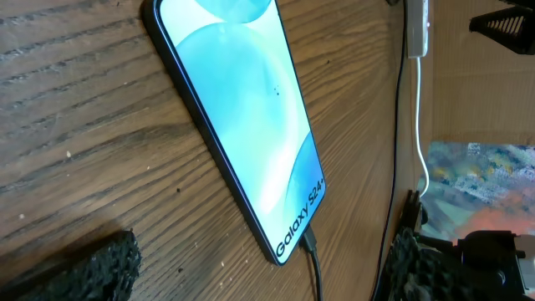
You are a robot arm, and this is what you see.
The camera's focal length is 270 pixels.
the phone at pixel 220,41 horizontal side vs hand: left
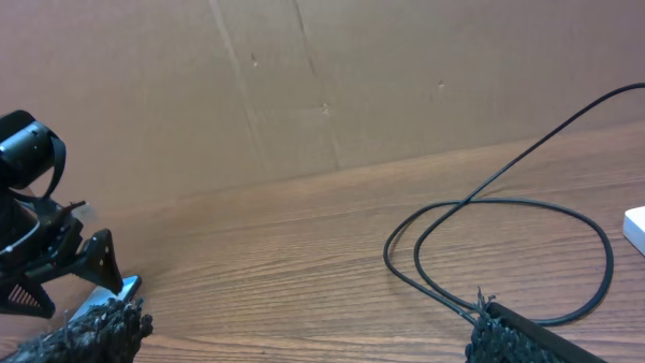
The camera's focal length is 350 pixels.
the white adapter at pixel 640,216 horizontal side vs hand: right
